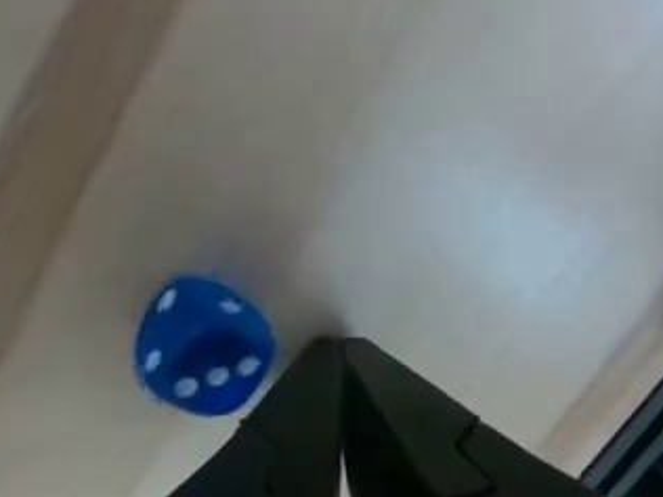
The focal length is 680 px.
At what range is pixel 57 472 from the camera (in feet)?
0.324

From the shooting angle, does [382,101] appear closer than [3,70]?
No

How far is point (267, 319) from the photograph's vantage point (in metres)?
0.101

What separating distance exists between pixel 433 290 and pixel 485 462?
4.6cm

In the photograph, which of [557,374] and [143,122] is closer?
[143,122]

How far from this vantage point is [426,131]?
9.6cm

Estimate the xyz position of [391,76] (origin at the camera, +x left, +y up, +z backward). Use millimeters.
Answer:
(-8, 23, -90)

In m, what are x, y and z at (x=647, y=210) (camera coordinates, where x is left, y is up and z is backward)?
(-0.055, 0.007, -0.122)

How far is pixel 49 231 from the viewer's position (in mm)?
81

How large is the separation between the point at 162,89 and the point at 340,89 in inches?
0.91

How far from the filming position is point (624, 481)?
16.0 cm

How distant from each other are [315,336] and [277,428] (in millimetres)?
33

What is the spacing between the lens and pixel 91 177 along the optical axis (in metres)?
0.080

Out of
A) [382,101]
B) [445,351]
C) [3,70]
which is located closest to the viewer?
[3,70]

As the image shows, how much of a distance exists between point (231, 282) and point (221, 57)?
0.103ft

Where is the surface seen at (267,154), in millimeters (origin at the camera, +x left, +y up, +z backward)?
(8, 12, -88)

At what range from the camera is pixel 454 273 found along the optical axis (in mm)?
111

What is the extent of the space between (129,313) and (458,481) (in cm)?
4.9

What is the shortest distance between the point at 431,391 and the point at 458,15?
4.8 cm

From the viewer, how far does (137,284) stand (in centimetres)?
8.9

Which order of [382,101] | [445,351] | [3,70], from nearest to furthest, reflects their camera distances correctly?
[3,70] < [382,101] < [445,351]

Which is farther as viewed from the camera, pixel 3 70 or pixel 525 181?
pixel 525 181

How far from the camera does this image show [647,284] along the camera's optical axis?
132 millimetres
